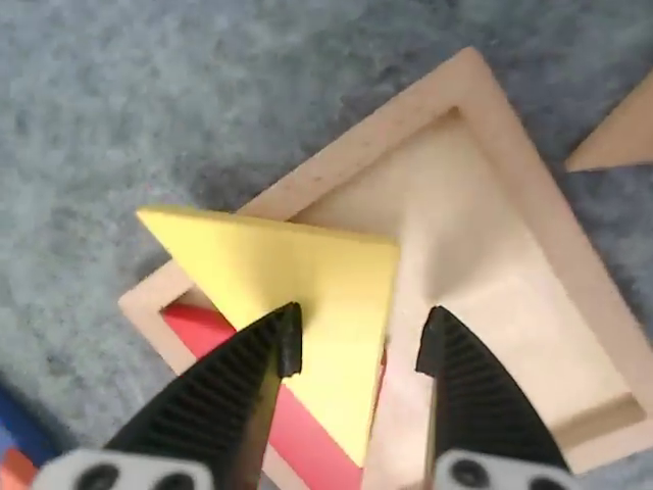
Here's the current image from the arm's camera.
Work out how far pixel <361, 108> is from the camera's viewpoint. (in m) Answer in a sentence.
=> The distance from the camera to pixel <361, 108> comes out to 0.120 m.
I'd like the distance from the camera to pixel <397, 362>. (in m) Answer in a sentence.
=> The camera depth at pixel <397, 362> is 0.140 m.
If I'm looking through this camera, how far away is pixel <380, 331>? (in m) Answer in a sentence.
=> From the lens, pixel <380, 331> is about 0.125 m away.
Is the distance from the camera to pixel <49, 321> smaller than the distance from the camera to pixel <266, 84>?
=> No
